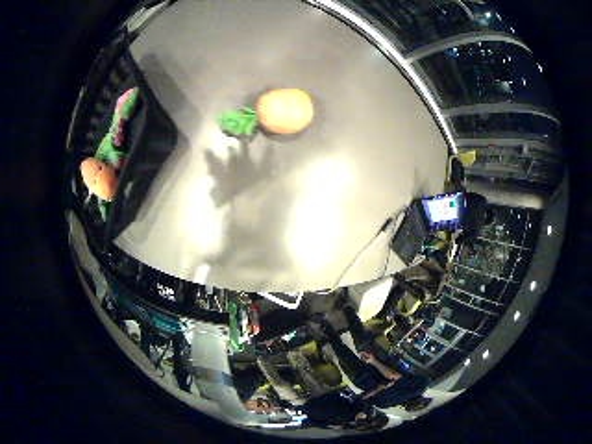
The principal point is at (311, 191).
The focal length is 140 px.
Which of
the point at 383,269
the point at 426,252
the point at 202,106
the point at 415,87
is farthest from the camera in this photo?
the point at 415,87

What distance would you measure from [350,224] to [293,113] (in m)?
0.333

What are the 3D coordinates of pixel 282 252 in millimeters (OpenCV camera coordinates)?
(-78, 163, 313)

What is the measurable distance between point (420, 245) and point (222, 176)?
99.4cm

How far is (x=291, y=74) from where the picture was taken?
28.1cm

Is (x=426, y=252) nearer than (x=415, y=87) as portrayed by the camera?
Yes

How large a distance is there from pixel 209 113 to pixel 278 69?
0.623 feet

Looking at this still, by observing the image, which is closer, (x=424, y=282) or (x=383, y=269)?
(x=383, y=269)

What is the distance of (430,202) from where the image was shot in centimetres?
51.1

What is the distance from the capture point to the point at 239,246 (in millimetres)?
268

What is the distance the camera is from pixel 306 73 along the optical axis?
11.66 inches

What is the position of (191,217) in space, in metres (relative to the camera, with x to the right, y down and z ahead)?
(-0.251, 0.065, 0.219)

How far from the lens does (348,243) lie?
1.326 feet

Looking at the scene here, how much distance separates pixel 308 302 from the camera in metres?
1.167

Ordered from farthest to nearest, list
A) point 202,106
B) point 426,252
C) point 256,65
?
point 426,252 > point 256,65 > point 202,106

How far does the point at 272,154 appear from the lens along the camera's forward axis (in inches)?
11.21

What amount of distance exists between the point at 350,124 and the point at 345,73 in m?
0.177

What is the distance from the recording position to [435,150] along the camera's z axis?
68.3 cm

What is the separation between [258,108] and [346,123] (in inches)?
9.69

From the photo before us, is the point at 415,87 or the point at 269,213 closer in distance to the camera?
the point at 269,213

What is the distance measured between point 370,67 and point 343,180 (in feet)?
1.496

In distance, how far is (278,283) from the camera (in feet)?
1.031

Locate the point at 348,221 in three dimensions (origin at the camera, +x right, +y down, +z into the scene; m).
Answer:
(0.103, 0.104, 0.394)
